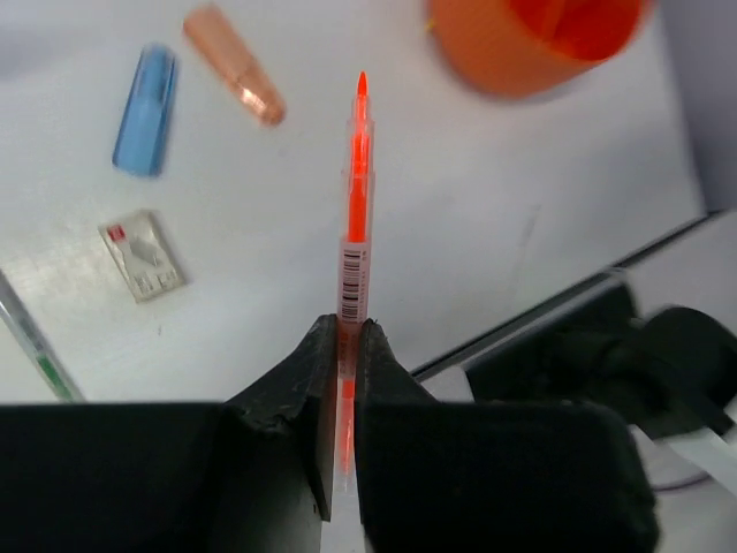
Out of the white eraser-like block at pixel x=142, y=257 and the thin orange pen at pixel x=358, y=196, which is closer in? Tell me briefly.
the thin orange pen
Has the thin silver pen at pixel x=35, y=347 got more than 5 in of space between it and the camera?
Yep
I need the actual distance from the point at x=714, y=493 to the blue marker at pixel x=145, y=110, not the on-screen one. Answer in inches. Tell me briefly.
Roughly 27.2 in in a straight line.
Which one is more in the foreground, the peach marker at pixel x=236, y=81 or the point at x=714, y=493? Answer in a sentence.
The peach marker at pixel x=236, y=81 sits closer.
Find the distance between the blue marker at pixel x=145, y=110 and the camera. Answer in inches. Tell me briefly.
Looks like 11.4 in.
Is the point at x=161, y=348 set back farther from the camera than the point at x=488, y=82?
Nope
